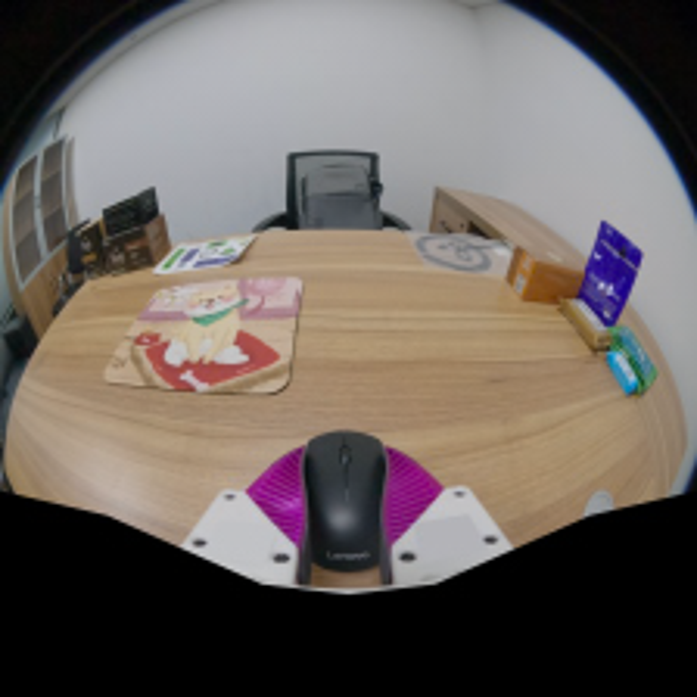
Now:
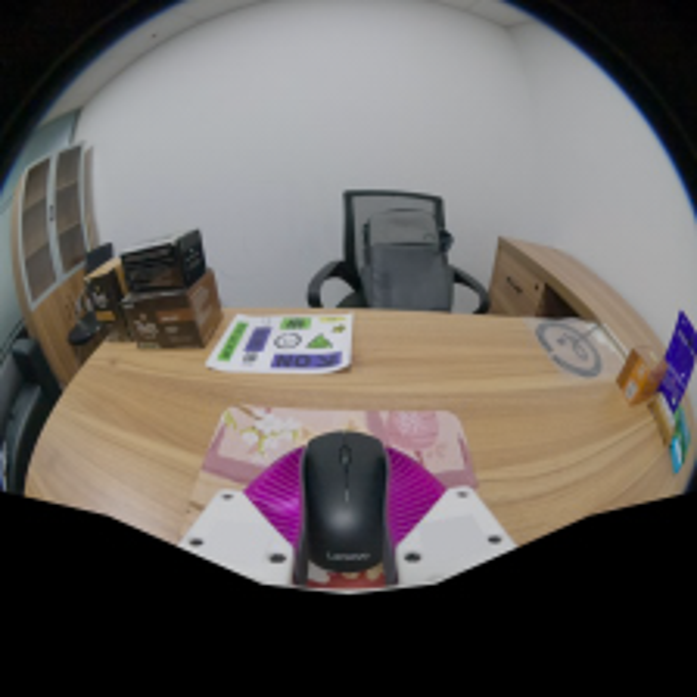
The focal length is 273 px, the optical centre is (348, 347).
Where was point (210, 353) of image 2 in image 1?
[157, 266]
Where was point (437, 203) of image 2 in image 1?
[372, 159]
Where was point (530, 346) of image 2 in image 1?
[402, 247]
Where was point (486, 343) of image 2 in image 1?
[357, 244]
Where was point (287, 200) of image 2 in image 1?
[244, 166]
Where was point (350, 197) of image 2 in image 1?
[293, 158]
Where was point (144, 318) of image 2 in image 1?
[117, 251]
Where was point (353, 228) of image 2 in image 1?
[294, 184]
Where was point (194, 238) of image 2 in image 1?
[150, 192]
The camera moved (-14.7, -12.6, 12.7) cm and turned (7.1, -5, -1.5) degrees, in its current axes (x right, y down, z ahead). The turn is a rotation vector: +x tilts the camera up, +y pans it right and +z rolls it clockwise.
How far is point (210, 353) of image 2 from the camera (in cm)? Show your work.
Match in image 1: (157, 266)
Lens distortion: too large to triangulate
Depth ≈ 36.7 cm
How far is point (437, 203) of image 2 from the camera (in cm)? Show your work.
Match in image 1: (372, 159)
Lens distortion: too large to triangulate
Depth ≈ 98.4 cm
